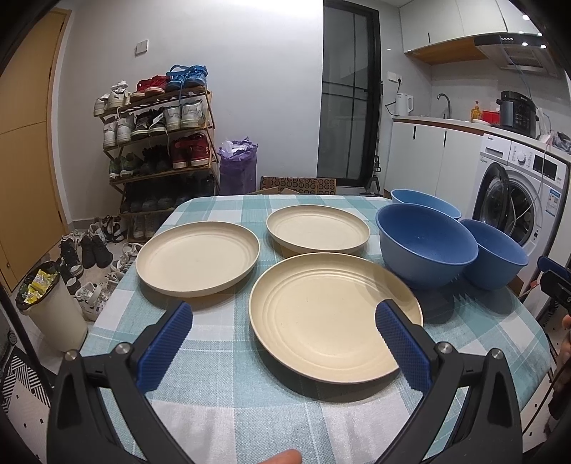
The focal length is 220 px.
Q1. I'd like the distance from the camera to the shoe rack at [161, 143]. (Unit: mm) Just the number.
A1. 1061

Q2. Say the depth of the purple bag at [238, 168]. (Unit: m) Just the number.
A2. 1.003

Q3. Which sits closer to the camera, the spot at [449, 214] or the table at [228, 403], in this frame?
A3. table at [228, 403]

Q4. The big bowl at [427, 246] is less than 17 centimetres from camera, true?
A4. Nope.

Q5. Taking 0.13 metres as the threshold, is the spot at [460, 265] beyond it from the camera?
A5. Yep.

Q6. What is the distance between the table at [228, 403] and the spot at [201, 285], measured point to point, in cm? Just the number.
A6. 16.7

